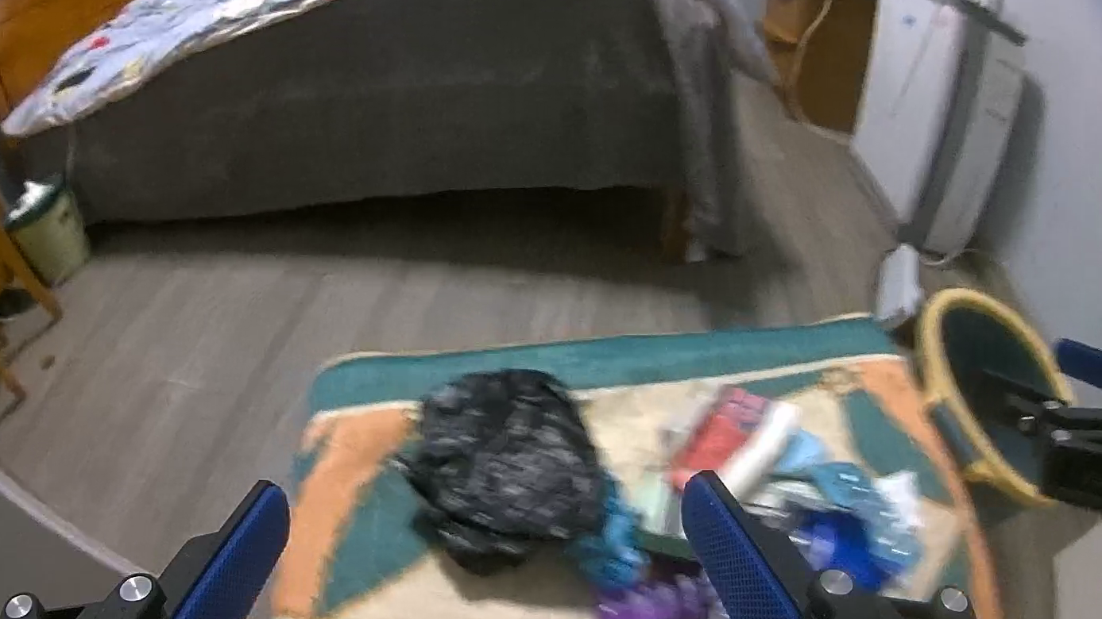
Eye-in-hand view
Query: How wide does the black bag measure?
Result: 10.6 cm
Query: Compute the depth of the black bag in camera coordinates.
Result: 28.6 cm
